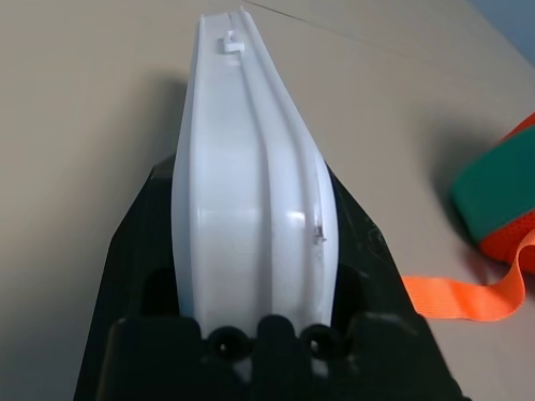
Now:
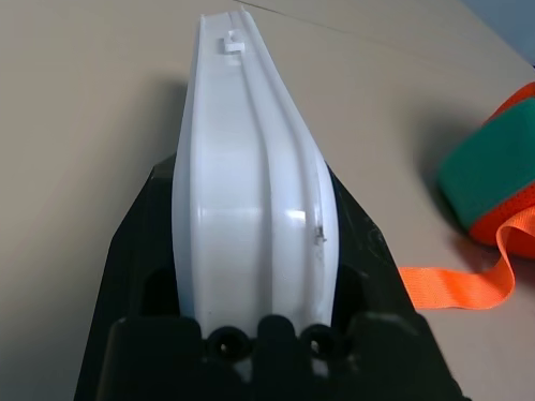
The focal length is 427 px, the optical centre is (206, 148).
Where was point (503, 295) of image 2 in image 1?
[511, 308]
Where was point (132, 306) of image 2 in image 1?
on the gripper
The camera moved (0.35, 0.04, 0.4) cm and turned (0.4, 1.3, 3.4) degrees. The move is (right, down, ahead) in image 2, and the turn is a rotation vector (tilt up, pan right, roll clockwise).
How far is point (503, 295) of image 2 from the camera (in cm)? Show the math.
In image 1: (511, 308)
Lens distortion: small
Corrected for the turn = (511, 308) rotated by (-0.4, -1.3, -3.4) degrees = (506, 291)
Parallax in y = 291 - 295 = -4 px, too small to triangulate
Depth ~ 27.2 cm
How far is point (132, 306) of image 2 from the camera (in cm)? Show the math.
In image 1: it moves with the camera, so can't triangulate
Depth ~ 7.2 cm
